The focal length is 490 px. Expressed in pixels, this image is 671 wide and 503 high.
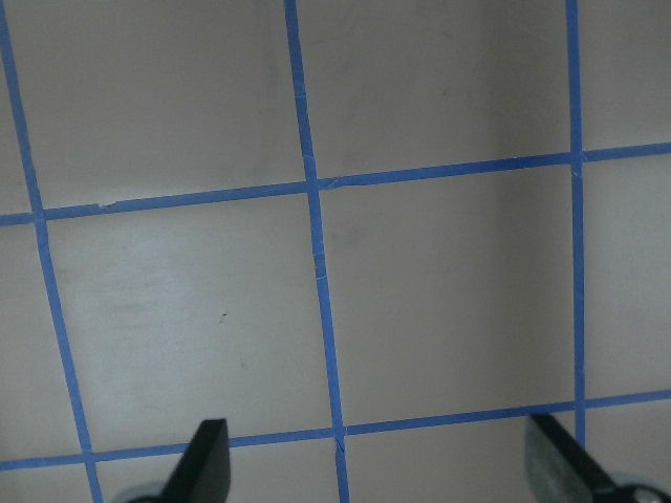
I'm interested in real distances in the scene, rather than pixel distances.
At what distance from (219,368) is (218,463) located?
0.348 metres

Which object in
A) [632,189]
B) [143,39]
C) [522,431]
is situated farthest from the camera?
[522,431]

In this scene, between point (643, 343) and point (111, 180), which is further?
point (643, 343)

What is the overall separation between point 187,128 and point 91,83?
0.089 metres

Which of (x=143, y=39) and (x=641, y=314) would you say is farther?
(x=641, y=314)

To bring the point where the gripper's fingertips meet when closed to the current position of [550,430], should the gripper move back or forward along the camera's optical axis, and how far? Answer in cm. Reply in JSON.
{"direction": "back", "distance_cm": 2.9}

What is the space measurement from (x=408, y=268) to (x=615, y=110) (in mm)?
233

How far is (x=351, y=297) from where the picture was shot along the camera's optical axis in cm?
45.9

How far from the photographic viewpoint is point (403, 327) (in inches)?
18.32

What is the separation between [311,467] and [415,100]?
0.367 meters

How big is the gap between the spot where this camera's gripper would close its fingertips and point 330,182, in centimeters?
30.6

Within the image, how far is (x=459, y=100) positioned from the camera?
431mm

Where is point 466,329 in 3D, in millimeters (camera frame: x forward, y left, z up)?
(467, -123, -75)

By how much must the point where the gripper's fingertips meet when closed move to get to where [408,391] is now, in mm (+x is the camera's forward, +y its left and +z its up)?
(316, -57, -79)

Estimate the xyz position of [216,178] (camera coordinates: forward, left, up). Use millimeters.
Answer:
(437, 109, 65)

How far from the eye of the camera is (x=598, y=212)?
451 millimetres

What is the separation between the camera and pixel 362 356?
46.9cm

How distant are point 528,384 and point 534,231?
15.1cm

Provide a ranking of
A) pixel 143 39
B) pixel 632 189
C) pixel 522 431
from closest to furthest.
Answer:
pixel 143 39 → pixel 632 189 → pixel 522 431

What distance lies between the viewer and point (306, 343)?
466 millimetres

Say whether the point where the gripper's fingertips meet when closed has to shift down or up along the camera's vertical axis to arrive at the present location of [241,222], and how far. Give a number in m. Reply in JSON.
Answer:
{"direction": "up", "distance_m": 0.084}

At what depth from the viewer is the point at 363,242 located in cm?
45.1

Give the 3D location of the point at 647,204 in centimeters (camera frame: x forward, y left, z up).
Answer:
(45.1, -28.7, 4.3)

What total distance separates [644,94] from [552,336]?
0.236 meters

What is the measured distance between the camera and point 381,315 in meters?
0.463

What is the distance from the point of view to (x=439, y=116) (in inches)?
17.05

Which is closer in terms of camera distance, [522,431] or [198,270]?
[198,270]
